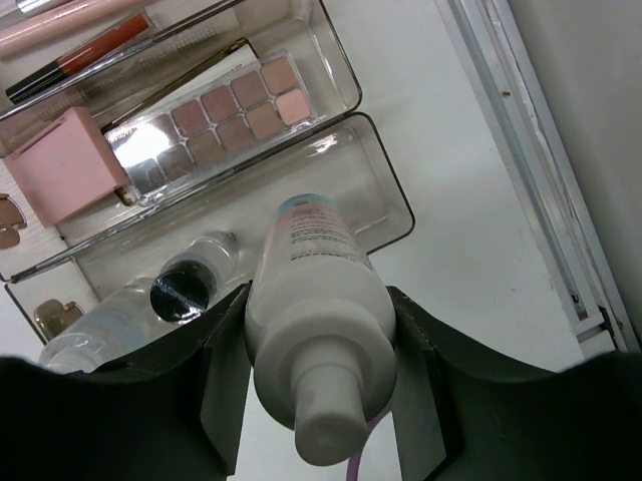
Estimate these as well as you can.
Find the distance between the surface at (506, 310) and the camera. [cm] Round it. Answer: 31 centimetres
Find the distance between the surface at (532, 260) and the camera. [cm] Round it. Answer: 30 centimetres
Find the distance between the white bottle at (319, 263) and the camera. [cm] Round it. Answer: 11 centimetres
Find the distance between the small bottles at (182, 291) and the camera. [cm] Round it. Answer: 19 centimetres
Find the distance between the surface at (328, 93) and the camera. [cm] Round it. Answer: 26 centimetres
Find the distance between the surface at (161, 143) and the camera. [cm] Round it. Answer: 25 centimetres
